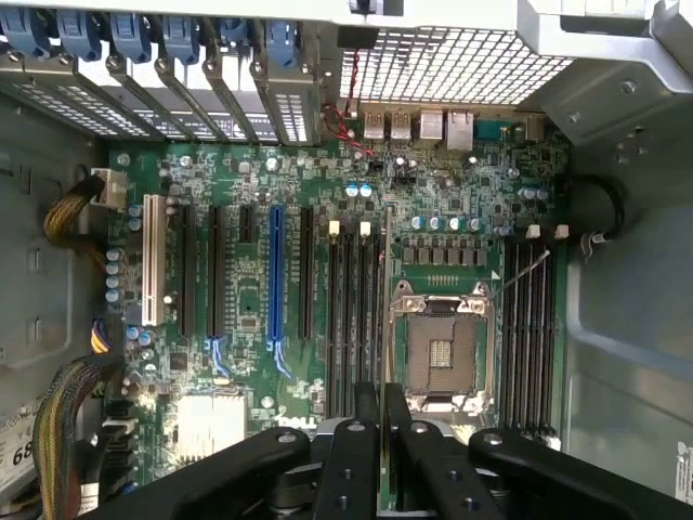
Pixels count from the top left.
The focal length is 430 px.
Operator: Compare the depth of the ram at (x=362, y=304) and the spot at (x=532, y=75); which is closer to the camera?
Robot: The spot at (x=532, y=75)
Operator: How far into the scene is the spot at (x=429, y=407), counting from the camera? (in millimetres)
Robot: Approx. 298 mm
Operator: Please estimate how far the ram at (x=362, y=304) lies from the spot at (x=309, y=52). (in millimetres)
Robot: Approx. 167 mm
Operator: How far does the CPU socket at (x=443, y=347) lie from the point of view of this shot? (in millimetres)
Robot: Approx. 301 mm
Operator: Can you measure the CPU socket at (x=443, y=347) to the spot at (x=419, y=109)? (in millimetres)
Robot: Approx. 161 mm
Operator: Find out if the spot at (x=419, y=109) is farther than 700 mm from the camera
(Y/N)
Robot: N
